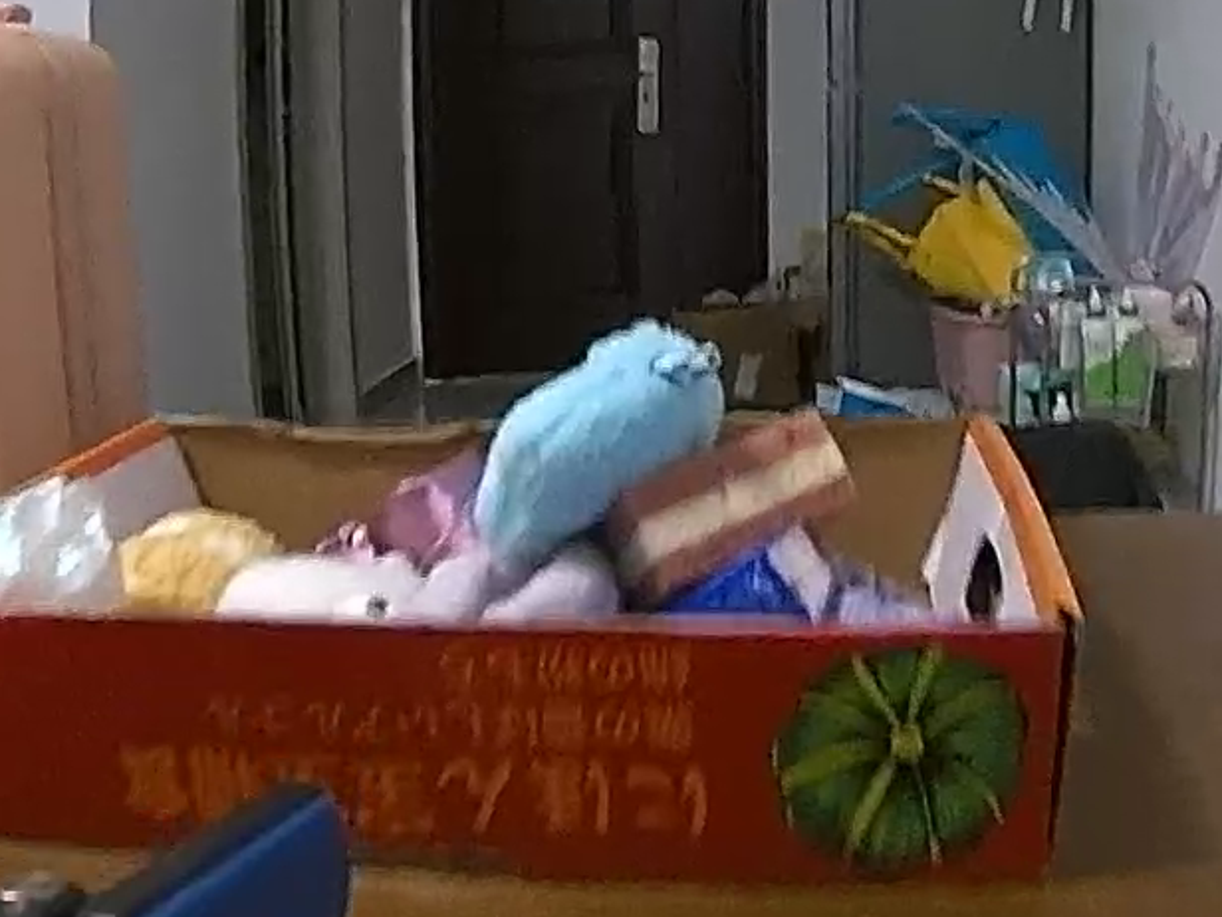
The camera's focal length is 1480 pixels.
[request] Who is nearer to the camera, the orange-edged cardboard box near [604, 753] or the blue plush near [635, 403]?
[reply] the orange-edged cardboard box
[request] gripper aperture needed for the blue plush near [635, 403], in millimeters?
[reply] 37 mm
[request] how long the blue plush near [635, 403] is, in millimeters?
[reply] 85 mm
